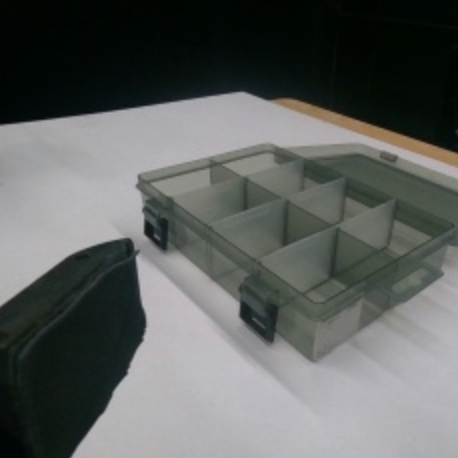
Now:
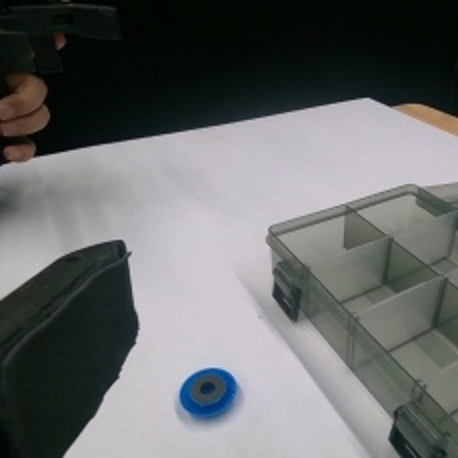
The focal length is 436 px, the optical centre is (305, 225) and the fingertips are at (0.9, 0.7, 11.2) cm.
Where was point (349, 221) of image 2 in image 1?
[214, 172]
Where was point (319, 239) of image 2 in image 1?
[187, 186]
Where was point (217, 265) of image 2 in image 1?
[92, 217]
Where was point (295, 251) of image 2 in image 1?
[162, 190]
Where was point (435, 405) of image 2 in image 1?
[267, 272]
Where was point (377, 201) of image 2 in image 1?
[239, 156]
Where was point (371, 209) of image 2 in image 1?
[234, 163]
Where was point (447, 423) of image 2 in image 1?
[276, 283]
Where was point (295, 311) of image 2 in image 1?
[164, 242]
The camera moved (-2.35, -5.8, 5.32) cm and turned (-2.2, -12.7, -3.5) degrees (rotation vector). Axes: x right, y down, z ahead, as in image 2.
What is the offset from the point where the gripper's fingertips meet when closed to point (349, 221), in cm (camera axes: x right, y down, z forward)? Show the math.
In image 1: (214, 172)
Lens distortion: small
Without the rotation = (214, 172) rotated by (2.2, 12.7, 3.5) degrees = (315, 154)
Shift in y = 154 - 221 = -67 px
Pixels from centre = 154 - 225 = -71 px
Depth = (focal length * move down - pixels from centre * move ahead) / shift = (436 * (-5.8) - (-71) * 5.32) / (-67) = (-2528.8 - (-377.72)) / (-67) = -2151.08 / (-67) = 32.1 cm
Right of the camera = (x - centre x) * depth / focal length = (349 - 305) * 32.1 / 436 = 3.2 cm
Down from the camera = (y - centre y) * depth / focal length = (221 - 225) * 32.1 / 436 = -0.3 cm
From the fingertips = (right, down, depth) - fingertips = (3.2, -0.3, 32.1) - (0.9, 0.7, 11.2) = (2.3, -1.0, 20.9) cm
Between the fingers? no
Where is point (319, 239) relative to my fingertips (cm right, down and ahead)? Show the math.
In image 1: (187, 186)
Lens distortion: small
Without the rotation = (187, 186) rotated by (2.2, 12.7, 3.5) degrees = (289, 167)
Shift in y = 167 - 239 = -72 px
Pixels from centre = 167 - 225 = -58 px
Depth = (focal length * move down - pixels from centre * move ahead) / shift = (436 * (-5.8) - (-58) * 5.32) / (-72) = (-2528.8 - (-308.56)) / (-72) = -2220.24 / (-72) = 30.8 cm
Right of the camera = (x - centre x) * depth / focal length = (319 - 305) * 30.8 / 436 = 1.0 cm
Down from the camera = (y - centre y) * depth / focal length = (239 - 225) * 30.8 / 436 = 1.0 cm
From the fingertips = (right, down, depth) - fingertips = (1.0, 1.0, 30.8) - (0.9, 0.7, 11.2) = (0.1, 0.3, 19.6) cm
Between the fingers? no
